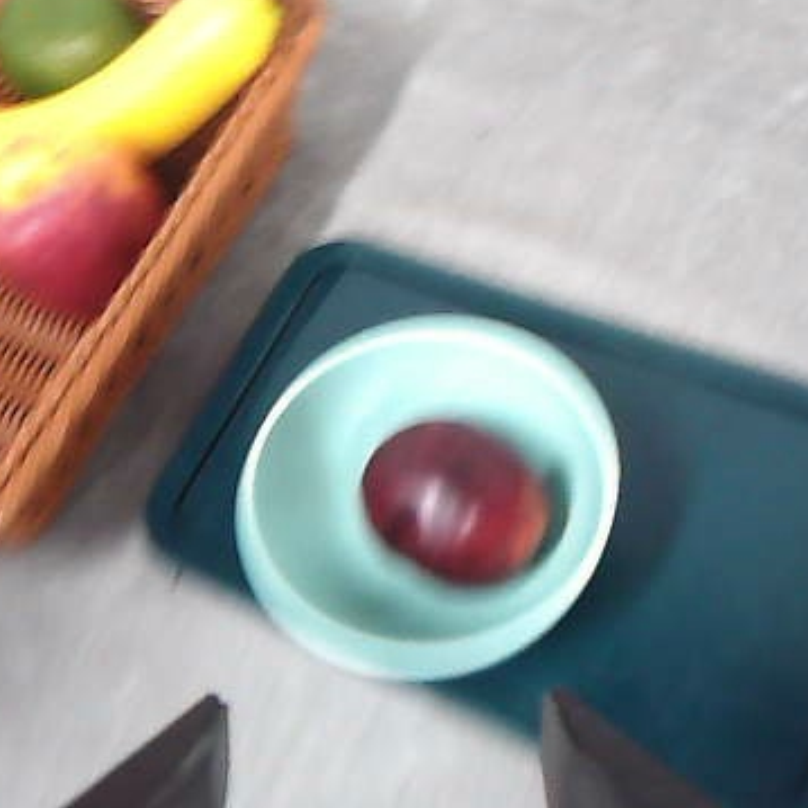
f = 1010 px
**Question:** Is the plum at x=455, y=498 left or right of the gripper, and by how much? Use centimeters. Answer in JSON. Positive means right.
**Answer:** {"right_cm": 2.3}

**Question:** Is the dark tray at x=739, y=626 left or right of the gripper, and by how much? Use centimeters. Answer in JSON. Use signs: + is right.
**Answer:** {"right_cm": 11.8}

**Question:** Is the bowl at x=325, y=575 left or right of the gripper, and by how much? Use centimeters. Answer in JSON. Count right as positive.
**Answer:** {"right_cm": -1.9}

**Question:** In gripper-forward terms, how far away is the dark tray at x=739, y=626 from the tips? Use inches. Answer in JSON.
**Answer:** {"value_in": 7.6}

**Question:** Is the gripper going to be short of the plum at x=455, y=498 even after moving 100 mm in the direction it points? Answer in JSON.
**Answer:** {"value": true}

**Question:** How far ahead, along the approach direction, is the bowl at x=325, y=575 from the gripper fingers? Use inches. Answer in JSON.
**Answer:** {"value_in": 8.1}

